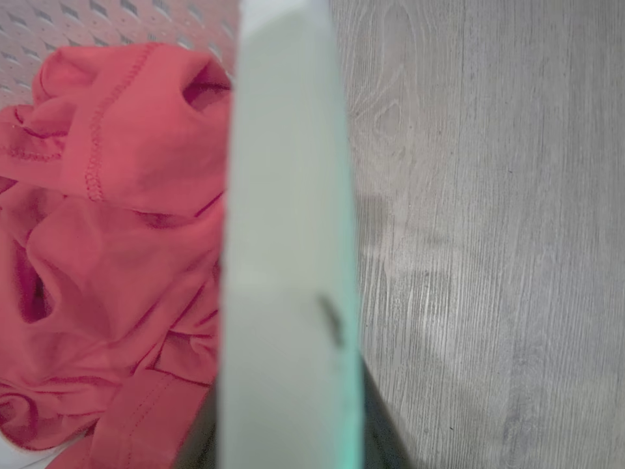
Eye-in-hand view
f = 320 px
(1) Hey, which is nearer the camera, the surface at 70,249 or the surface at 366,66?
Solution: The surface at 70,249.
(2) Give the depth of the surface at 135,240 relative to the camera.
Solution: ~11.4 centimeters.
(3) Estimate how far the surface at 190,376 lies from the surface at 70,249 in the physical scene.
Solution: ~7.2 centimeters.
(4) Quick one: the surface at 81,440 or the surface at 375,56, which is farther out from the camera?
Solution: The surface at 375,56.
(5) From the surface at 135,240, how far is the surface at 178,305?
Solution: ~3.2 centimeters.
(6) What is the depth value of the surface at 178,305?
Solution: ~12.8 centimeters.
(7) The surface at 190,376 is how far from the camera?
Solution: ~13.5 centimeters.
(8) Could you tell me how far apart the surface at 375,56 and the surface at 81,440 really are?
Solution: ~40.1 centimeters.
